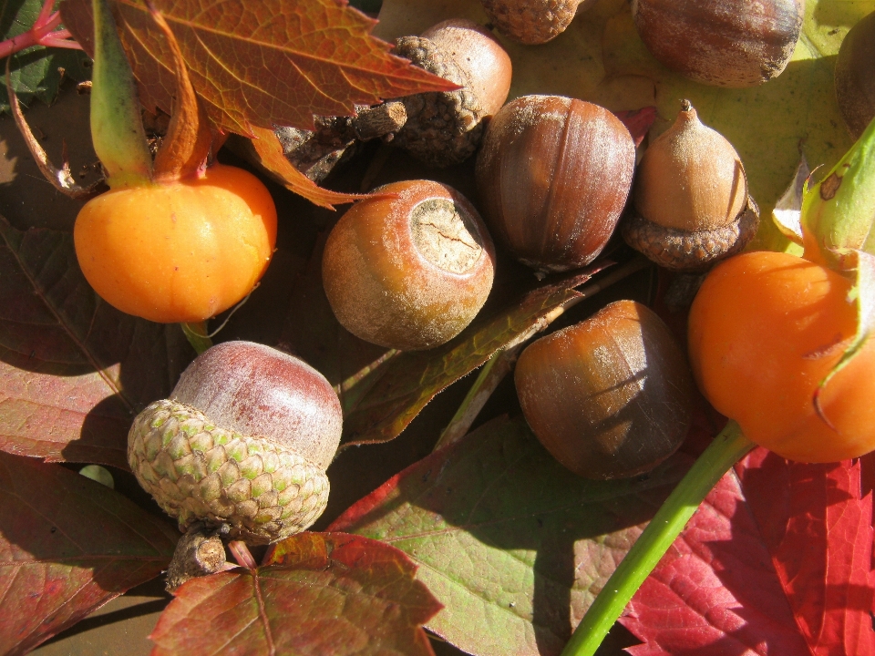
From where the picture was taken, the dried leaf near [448, 363] is about 9.0 centimetres away.
From where the picture was taken, the acorn cap near [222, 475] is about 7.6 centimetres away.
From where the picture was taken, the surface at [32, 65] is about 9.4 centimetres away.
From where the picture was taken, the surface at [89, 559] is about 8.6 centimetres away.
From where the picture was taken, the surface at [713, 199] is about 8.7 centimetres away.
